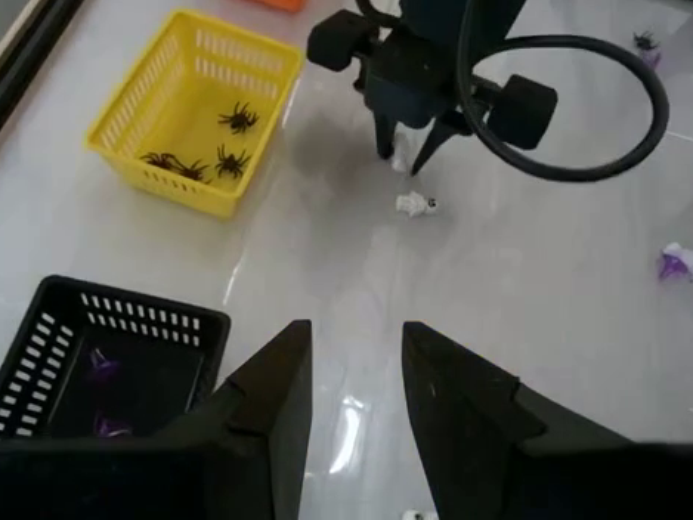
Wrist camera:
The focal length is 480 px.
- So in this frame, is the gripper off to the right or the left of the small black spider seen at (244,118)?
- right
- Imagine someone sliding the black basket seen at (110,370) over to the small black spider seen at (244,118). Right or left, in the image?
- right
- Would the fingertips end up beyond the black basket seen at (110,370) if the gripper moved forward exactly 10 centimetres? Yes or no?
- no
